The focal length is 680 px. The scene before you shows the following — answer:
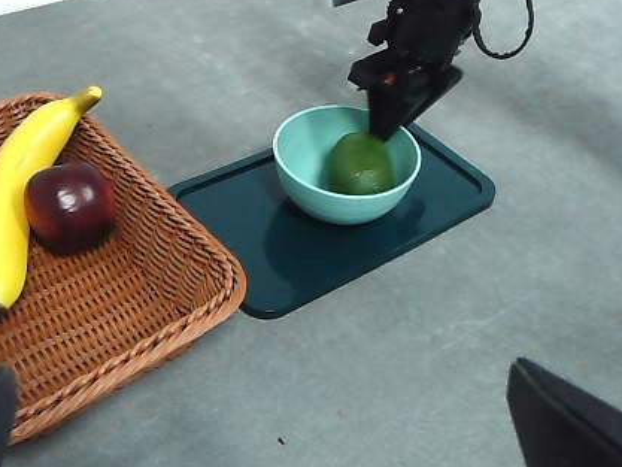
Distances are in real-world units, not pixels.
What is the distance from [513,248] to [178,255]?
0.907 ft

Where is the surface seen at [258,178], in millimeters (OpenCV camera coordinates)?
(-46, -49, 599)

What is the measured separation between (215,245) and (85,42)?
1.358 ft

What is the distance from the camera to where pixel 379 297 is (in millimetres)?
519

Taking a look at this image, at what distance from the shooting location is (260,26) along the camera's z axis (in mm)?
798

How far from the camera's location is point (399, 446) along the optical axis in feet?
1.42

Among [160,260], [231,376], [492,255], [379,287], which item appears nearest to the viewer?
[231,376]

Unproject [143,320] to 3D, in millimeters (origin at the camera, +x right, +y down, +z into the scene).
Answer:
(-118, 61, 471)

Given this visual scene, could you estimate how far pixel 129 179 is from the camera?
1.650ft

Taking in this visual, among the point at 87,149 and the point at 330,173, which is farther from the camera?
the point at 330,173

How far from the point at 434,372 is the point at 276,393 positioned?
0.363 ft

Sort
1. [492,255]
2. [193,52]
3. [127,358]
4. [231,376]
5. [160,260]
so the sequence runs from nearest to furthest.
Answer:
[127,358] < [231,376] < [160,260] < [492,255] < [193,52]

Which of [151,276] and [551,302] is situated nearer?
[151,276]

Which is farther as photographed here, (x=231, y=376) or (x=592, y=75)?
(x=592, y=75)

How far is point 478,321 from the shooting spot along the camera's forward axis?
0.51 metres

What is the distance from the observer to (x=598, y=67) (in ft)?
2.59

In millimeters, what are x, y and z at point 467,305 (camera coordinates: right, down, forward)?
(118, 54, 522)

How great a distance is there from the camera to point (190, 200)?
57.0 cm

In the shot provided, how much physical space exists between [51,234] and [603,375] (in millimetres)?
400

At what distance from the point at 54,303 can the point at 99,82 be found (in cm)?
30.3

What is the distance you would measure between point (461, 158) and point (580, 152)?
0.404 ft

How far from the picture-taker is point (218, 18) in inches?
31.72

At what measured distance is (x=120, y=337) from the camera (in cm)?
45.9
